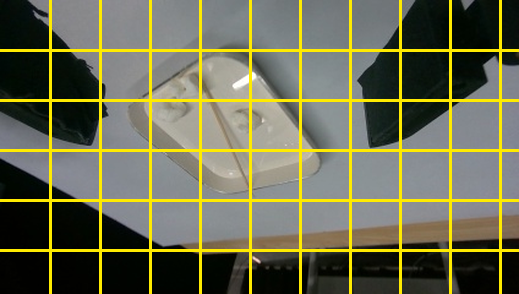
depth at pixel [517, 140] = 20.5 cm
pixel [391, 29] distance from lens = 16.4 cm
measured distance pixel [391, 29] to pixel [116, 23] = 19.6 cm
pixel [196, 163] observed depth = 30.9 cm
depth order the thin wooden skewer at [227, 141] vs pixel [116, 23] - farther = The thin wooden skewer at [227, 141]
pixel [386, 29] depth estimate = 16.5 cm
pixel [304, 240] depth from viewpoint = 46.6 cm
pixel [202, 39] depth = 19.7 cm
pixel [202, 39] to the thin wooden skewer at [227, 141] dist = 10.3 cm
